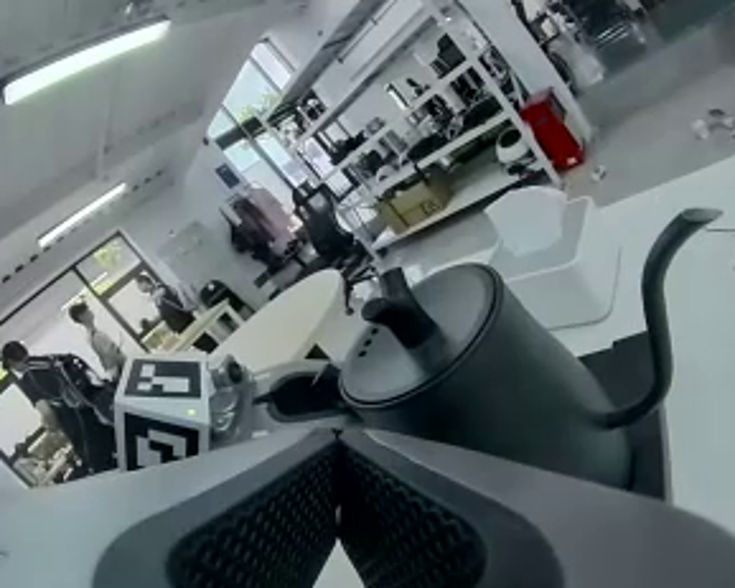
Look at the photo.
How much distance separates the camera from point <288, 174>, in m?
=> 4.63 meters.
What's the z-distance of point <268, 24> from the camera, in m?
=> 3.13 meters.
Can you estimate how far point <405, 334> is from point <342, 31>, in m?
=> 3.18 meters.
Which is at a greater distance from the camera, point <179, 255> or point <342, 31>?
=> Point <179, 255>.
